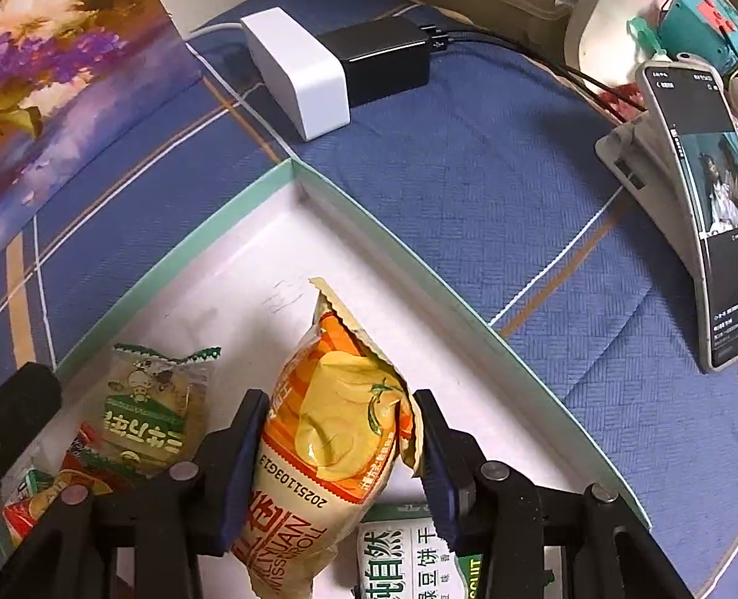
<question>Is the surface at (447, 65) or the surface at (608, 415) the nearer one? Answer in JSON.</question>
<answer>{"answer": "surface at (608, 415)"}</answer>
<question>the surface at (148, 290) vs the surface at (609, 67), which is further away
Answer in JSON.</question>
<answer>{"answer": "surface at (609, 67)"}</answer>
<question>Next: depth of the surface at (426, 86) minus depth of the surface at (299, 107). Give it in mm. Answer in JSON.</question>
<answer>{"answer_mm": 38}</answer>
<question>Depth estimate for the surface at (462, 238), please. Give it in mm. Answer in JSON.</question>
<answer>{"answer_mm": 180}</answer>
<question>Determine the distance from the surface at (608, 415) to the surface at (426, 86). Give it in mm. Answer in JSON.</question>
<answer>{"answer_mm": 217}</answer>
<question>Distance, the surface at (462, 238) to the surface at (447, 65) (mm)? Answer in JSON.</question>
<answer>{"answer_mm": 141}</answer>
